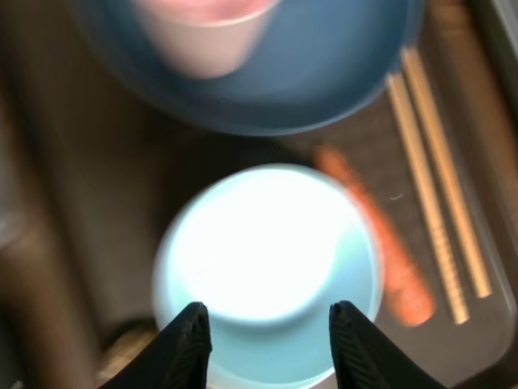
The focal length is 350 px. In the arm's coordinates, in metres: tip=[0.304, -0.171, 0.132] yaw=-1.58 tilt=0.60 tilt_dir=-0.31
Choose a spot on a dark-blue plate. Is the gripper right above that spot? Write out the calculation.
Dark-blue plate: at (312, 76)
Spot straight below the gripper: (228, 273)
Error right in the image ≈ 0.057 m
Error up in the image ≈ 0.136 m
Image right, in the arm's axes = (cos(yaw), sin(yaw)) = (cos(-1.58), sin(-1.58)) = (-0.009, -1.000)
Image up, in the arm's axes = (-sin(yaw), cos(yaw)) = (1.000, -0.009)
Move = error right · image right + error up · image up = 0.057 · (-0.009, -1.000) + 0.136 · (1.000, -0.009) = (0.135, -0.058) m
Target = tip + move = (0.304, -0.171) + (0.135, -0.058) = (0.439, -0.229) m
Length of the move = √(0.135² + (-0.058)²) = 0.147 m
Lined up (within 0.02 m)? 0.147 ≥ 0.02, so no
